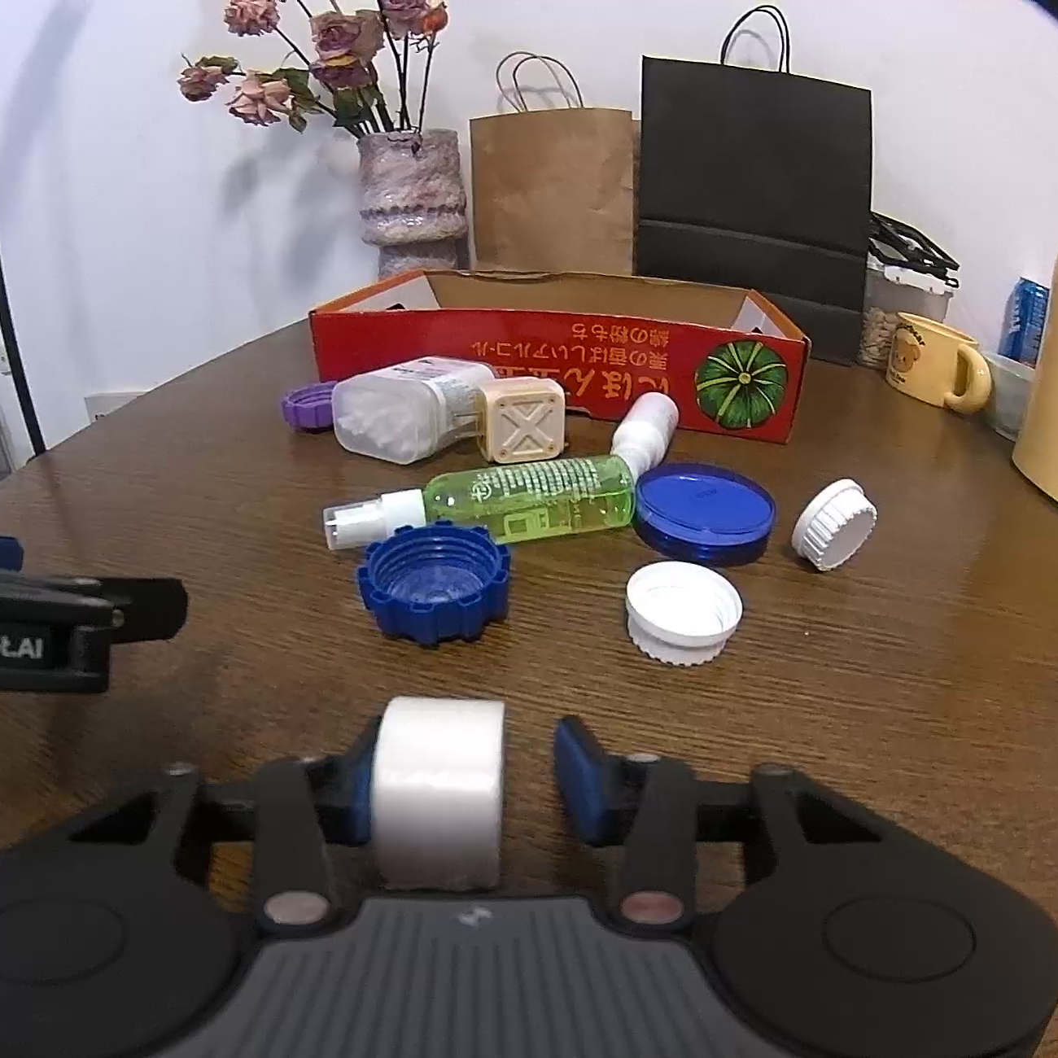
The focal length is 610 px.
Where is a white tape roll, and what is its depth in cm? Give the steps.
Pixel: (436, 769)
Endpoints: (370, 791), (502, 796)
Apparent size = sqrt((502 - 370)**2 + (796 - 791)**2) = 132 px
Actual size ~ 2.3 cm
Distance from the camera = focal length * actual size / apparent size = 610 * 2.3 / 132 = 10.6 cm
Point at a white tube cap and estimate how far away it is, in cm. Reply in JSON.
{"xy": [839, 519], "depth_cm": 21.5}
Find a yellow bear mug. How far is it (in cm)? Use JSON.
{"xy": [938, 365], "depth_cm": 43.5}
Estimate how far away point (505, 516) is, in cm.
24.4
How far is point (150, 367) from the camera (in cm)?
104.5
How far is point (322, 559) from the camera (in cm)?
25.8
